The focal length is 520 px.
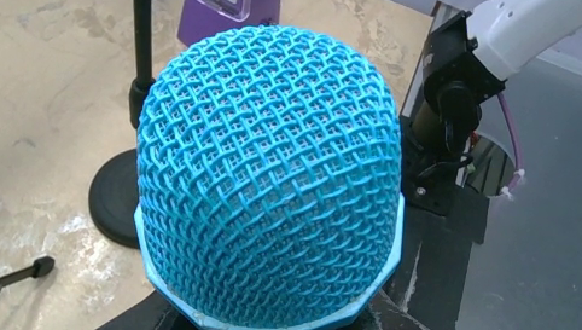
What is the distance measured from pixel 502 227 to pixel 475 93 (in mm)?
152

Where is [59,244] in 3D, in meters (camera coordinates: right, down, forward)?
(-0.202, 0.070, 0.456)

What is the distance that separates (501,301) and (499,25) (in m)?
0.257

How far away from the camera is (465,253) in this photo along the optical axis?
1.695 feet

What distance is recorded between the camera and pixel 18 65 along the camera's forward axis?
1.891 ft

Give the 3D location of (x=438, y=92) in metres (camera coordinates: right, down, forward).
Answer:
(0.144, -0.070, 0.503)

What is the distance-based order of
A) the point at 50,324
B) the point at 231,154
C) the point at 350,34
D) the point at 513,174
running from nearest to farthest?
the point at 231,154 < the point at 50,324 < the point at 513,174 < the point at 350,34

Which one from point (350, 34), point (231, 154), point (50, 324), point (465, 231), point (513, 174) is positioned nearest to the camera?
point (231, 154)

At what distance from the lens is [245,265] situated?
0.076m

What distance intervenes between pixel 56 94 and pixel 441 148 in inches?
16.47

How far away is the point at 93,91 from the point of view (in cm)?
57.2

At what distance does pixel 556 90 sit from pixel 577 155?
12.1 cm

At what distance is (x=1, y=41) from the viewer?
594 mm

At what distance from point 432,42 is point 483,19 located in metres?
0.057

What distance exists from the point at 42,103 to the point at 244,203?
0.545 meters

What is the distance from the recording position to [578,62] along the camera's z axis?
2.493ft

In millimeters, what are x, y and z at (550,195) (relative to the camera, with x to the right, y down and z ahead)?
(300, 35, 590)

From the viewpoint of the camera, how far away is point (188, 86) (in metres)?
0.077

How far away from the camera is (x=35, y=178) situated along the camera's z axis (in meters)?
0.493

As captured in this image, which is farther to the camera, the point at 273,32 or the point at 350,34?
the point at 350,34

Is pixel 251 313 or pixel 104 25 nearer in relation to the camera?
pixel 251 313

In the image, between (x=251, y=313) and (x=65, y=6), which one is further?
(x=65, y=6)

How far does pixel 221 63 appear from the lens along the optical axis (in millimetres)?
80
